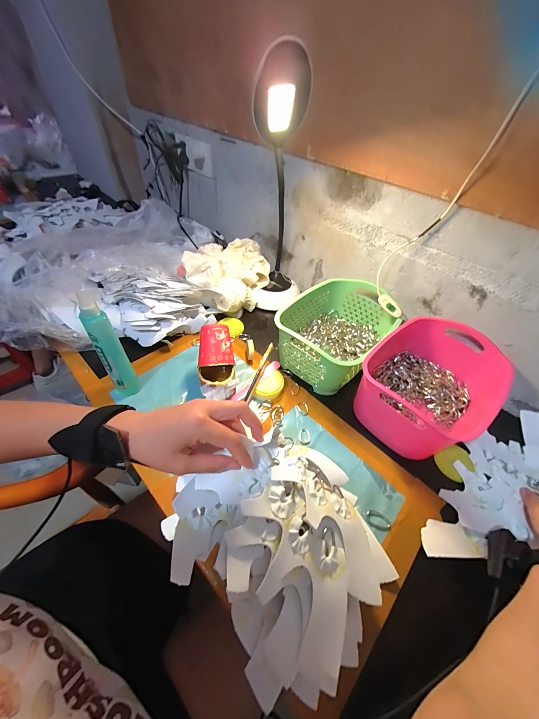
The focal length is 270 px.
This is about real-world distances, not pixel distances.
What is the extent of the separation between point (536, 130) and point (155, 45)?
2.218 feet

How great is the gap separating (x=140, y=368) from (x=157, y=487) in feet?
0.859

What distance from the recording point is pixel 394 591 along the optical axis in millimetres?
346

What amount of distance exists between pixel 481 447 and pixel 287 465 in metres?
0.409

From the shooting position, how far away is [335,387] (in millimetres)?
532

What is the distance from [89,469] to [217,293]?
1.452ft

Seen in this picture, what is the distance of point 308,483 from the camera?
32.3 cm

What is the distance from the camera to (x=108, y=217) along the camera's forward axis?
859mm

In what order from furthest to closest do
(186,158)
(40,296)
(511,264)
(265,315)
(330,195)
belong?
(186,158) > (265,315) > (330,195) > (40,296) > (511,264)

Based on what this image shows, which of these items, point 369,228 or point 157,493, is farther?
point 369,228

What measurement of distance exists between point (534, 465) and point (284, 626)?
1.670 ft

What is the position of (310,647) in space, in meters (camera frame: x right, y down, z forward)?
(0.039, 0.276, 0.255)

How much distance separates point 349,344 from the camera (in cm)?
61.3

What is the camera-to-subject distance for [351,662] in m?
0.283

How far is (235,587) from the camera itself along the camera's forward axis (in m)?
0.242

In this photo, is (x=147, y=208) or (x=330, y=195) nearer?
(x=330, y=195)

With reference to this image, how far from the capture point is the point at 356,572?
11.23 inches

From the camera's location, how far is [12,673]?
19.2 cm

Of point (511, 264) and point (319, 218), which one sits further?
point (319, 218)

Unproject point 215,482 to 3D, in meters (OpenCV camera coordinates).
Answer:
(-0.059, 0.133, 0.288)

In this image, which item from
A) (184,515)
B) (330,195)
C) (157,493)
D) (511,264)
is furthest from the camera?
(330,195)

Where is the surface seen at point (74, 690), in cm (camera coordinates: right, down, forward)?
(-15.9, 26.9, 21.7)

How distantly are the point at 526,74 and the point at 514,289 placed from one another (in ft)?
0.936
